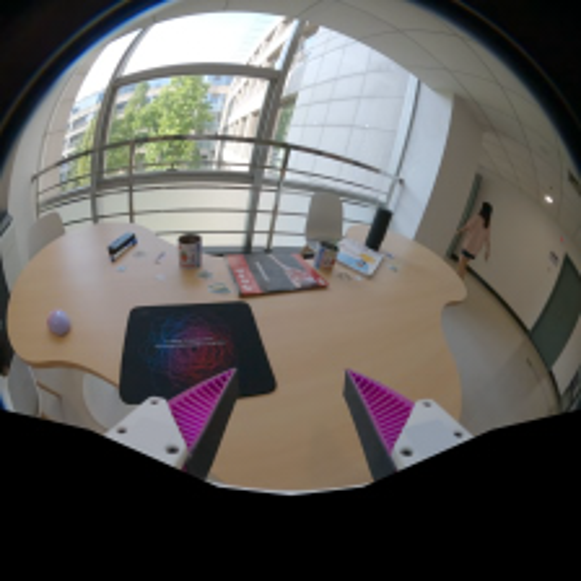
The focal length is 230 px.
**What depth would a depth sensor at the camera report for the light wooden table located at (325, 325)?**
55 cm.

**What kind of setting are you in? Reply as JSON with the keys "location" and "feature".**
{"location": "indoor room", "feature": "large windows with a metal railing"}

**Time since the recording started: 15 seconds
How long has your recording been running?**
It has been running for 15 seconds.

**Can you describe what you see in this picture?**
A two-fingered gripper with pink ridged inner surfaces points toward a table holding a dark mat, a purple ball, cans and printed reading material, with large windows behind it and a person walking at the right.

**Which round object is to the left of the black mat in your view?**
A small purple ball is to the left of the black mat.

